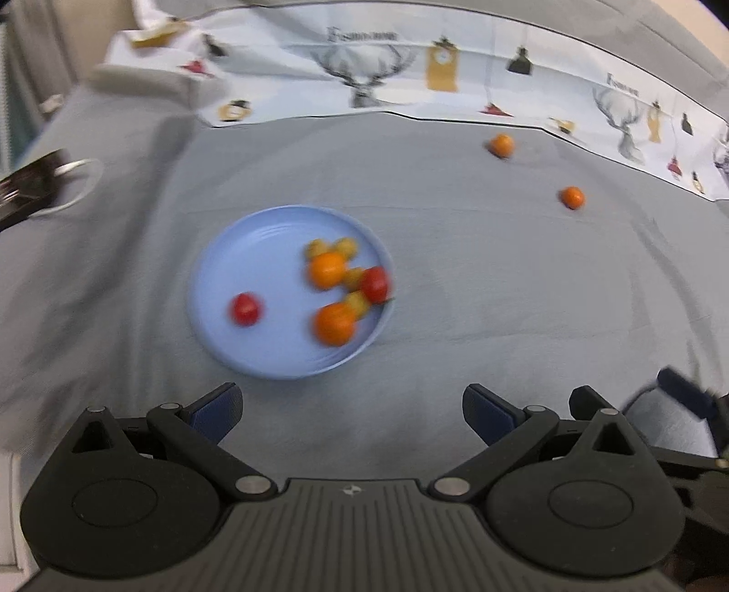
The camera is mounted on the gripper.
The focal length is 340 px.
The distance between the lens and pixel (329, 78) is 21.4 inches.
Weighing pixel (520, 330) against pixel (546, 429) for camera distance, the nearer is pixel (546, 429).
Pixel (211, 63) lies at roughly 17.7 inches from the camera.
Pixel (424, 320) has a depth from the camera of 13.2 inches.
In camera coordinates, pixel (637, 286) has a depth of 14.6 inches.
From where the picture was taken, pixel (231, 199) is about 15.9 inches away.
